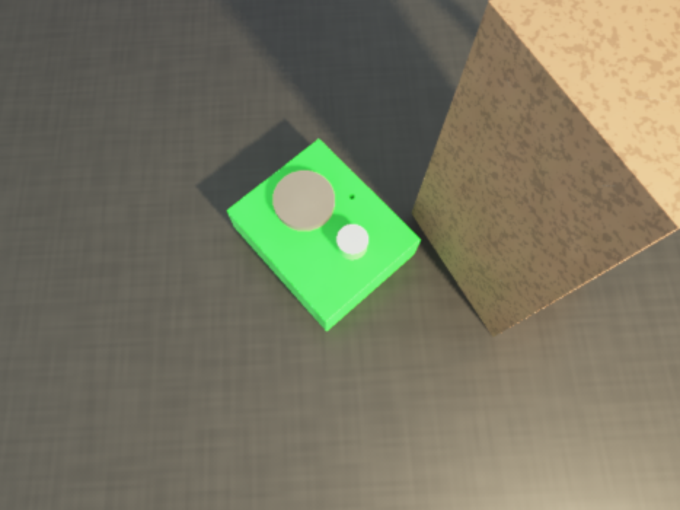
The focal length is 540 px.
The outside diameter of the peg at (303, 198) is 0.042 metres.
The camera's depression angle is 72°.
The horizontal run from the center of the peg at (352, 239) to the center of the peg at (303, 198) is 0.045 metres.
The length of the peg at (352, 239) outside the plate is 0.012 metres.
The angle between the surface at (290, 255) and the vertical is 90°.
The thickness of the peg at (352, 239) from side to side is 0.020 metres.
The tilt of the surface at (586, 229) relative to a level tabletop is 90°.
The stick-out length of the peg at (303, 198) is 0.007 metres.
